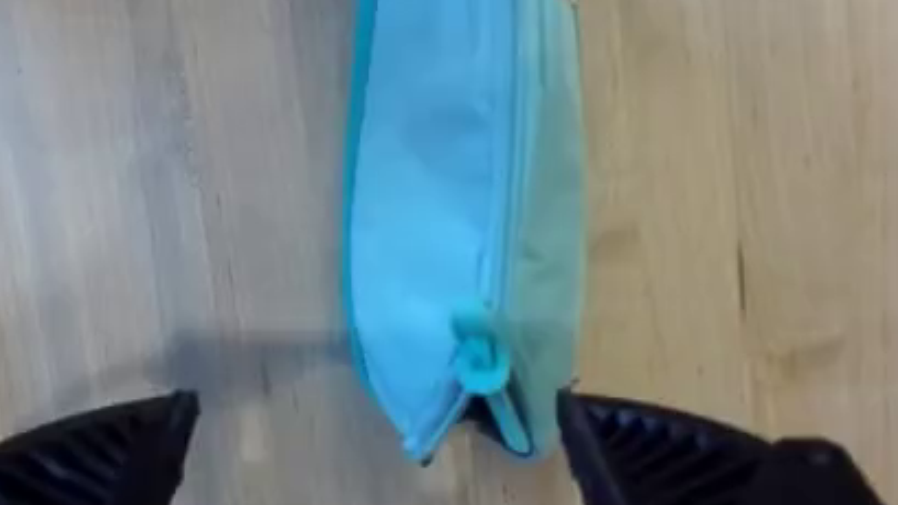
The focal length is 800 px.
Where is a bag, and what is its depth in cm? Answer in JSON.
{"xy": [459, 156], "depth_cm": 25.9}
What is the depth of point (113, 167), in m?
0.327
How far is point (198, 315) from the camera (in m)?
0.334
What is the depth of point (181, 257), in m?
0.332
